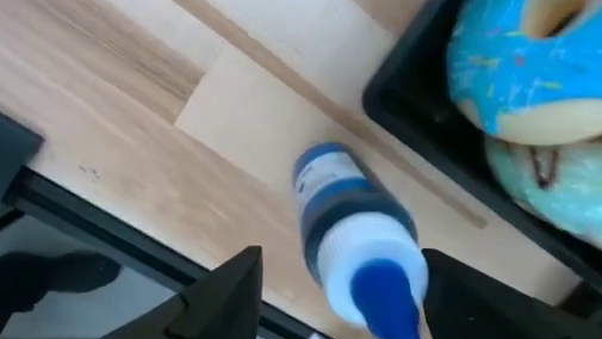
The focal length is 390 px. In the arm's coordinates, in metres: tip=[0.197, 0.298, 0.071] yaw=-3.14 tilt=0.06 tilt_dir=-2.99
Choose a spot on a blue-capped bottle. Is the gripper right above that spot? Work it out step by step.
Blue-capped bottle: at (355, 250)
Going straight down, the gripper lands at: (344, 263)
Offset right in the picture ≈ 0.001 m
Offset up in the picture ≈ 0.009 m
Picture right, in the arm's axes = (cos(yaw), sin(yaw)) = (cos(-3.14), sin(-3.14)) = (-1.000, -0.002)
Picture up, in the arm's axes = (-sin(yaw), cos(yaw)) = (0.002, -1.000)
Move = offset right × picture right + offset up × picture up = 0.001 × (-1.000, -0.002) + 0.009 × (0.002, -1.000) = (-0.001, -0.009) m
Goal = tip + move = (0.197, 0.298) + (-0.001, -0.009) = (0.196, 0.289) m
Distance to move = √((-0.001)² + (-0.009)²) = 0.009 m
Lined up (within 0.02 m)? 0.009 < 0.02, so yes
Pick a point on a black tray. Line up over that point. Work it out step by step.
Black tray: at (436, 106)
Going straight down, the gripper lands at: (344, 263)
Offset right in the picture ≈ 0.052 m
Offset up in the picture ≈ 0.033 m
Picture right, in the arm's axes = (cos(yaw), sin(yaw)) = (cos(-3.14), sin(-3.14)) = (-1.000, -0.002)
Picture up, in the arm's axes = (-sin(yaw), cos(yaw)) = (0.002, -1.000)
Move = offset right × picture right + offset up × picture up = 0.052 × (-1.000, -0.002) + 0.033 × (0.002, -1.000) = (-0.052, -0.033) m
Goal = tip + move = (0.197, 0.298) + (-0.052, -0.033) = (0.145, 0.265) m
Distance to move = √((-0.052)² + (-0.033)²) = 0.062 m
Lined up already (within 0.02 m)? 0.062 ≥ 0.02, so no
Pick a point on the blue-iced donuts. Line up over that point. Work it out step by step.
Blue-iced donuts: at (573, 51)
Going straight down, the gripper lands at: (344, 263)
Offset right in the picture ≈ 0.066 m
Offset up in the picture ≈ 0.056 m
Picture right, in the arm's axes = (cos(yaw), sin(yaw)) = (cos(-3.14), sin(-3.14)) = (-1.000, -0.002)
Picture up, in the arm's axes = (-sin(yaw), cos(yaw)) = (0.002, -1.000)
Move = offset right × picture right + offset up × picture up = 0.066 × (-1.000, -0.002) + 0.056 × (0.002, -1.000) = (-0.066, -0.056) m
Goal = tip + move = (0.197, 0.298) + (-0.066, -0.056) = (0.131, 0.242) m
Distance to move = √((-0.066)² + (-0.056)²) = 0.087 m
Lined up already (within 0.02 m)? 0.087 ≥ 0.02, so no
